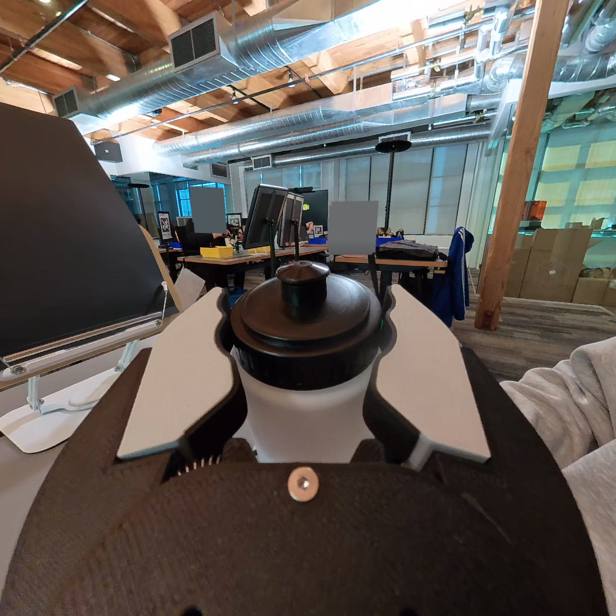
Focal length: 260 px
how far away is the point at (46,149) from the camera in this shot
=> 0.47 metres
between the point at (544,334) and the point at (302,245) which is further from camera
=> The point at (302,245)
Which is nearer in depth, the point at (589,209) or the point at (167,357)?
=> The point at (167,357)
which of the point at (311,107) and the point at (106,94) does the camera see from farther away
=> The point at (311,107)
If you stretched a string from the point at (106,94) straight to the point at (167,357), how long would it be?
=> 5.23 metres
